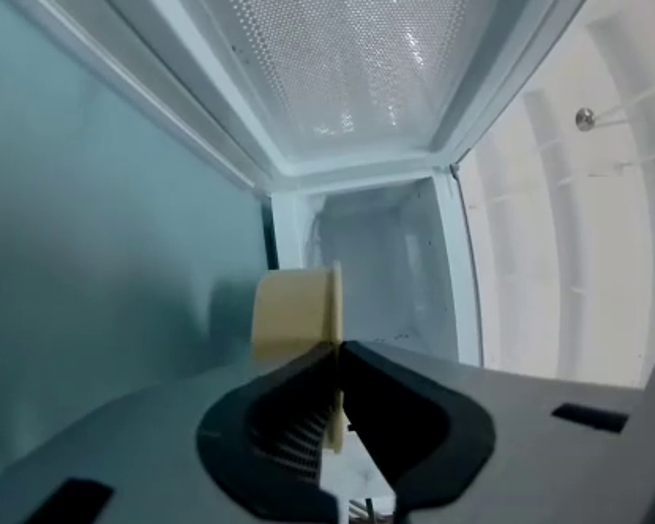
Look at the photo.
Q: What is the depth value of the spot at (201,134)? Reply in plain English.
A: Relative to the camera, the spot at (201,134) sits at a depth of 14.0 cm.
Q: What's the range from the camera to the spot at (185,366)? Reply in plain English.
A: The spot at (185,366) has a depth from the camera of 14.7 cm.
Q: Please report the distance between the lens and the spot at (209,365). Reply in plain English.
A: In this image, the depth of the spot at (209,365) is roughly 17.1 cm.
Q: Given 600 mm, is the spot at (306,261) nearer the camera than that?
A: Yes.
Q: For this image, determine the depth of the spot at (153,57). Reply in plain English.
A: In camera coordinates, the spot at (153,57) has a depth of 7.1 cm.
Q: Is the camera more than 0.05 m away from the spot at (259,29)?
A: Yes.
